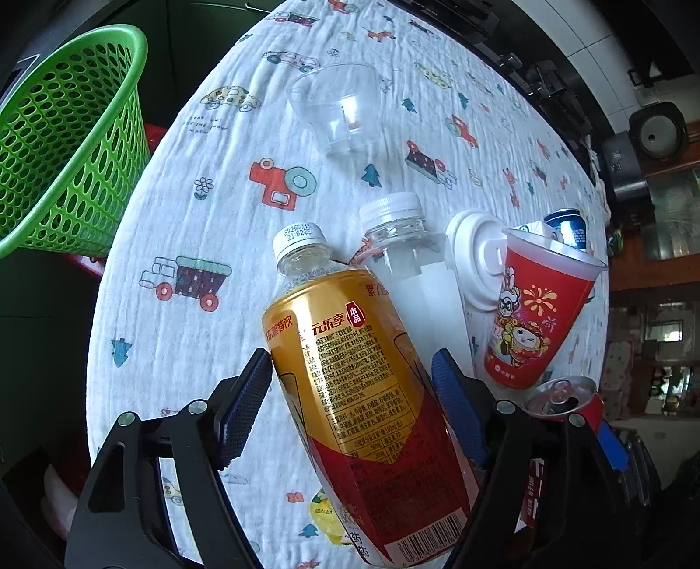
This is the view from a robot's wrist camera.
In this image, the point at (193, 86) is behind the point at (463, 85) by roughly twenty-two centimetres.
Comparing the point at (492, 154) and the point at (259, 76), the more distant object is the point at (492, 154).
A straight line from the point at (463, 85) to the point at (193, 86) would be sixty-seven centimetres long.
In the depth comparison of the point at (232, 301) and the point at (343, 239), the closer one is the point at (232, 301).
